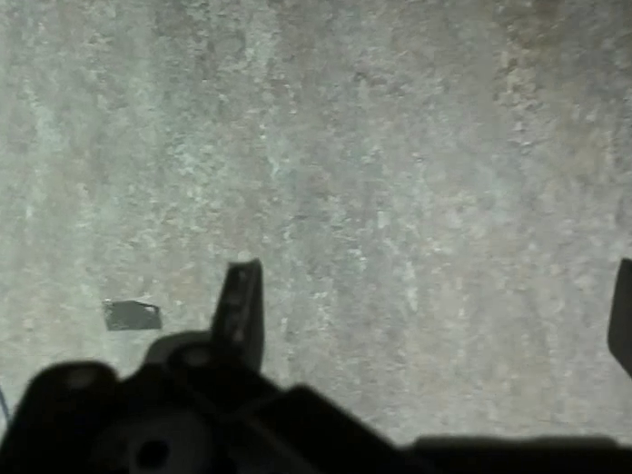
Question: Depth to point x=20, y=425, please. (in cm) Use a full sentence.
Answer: Looking through the camera, point x=20, y=425 is about 9.8 cm away.

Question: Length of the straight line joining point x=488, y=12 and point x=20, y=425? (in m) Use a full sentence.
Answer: The distance of point x=488, y=12 from point x=20, y=425 is about 0.824 m.

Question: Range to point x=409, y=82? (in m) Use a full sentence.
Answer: From the viewpoint of this photo, point x=409, y=82 is 0.865 m away.

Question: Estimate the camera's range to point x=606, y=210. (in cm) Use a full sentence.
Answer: From where the picture was taken, point x=606, y=210 is about 85.1 cm away.

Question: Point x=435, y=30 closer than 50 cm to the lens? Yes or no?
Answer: no

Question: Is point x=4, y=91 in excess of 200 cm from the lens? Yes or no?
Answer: no

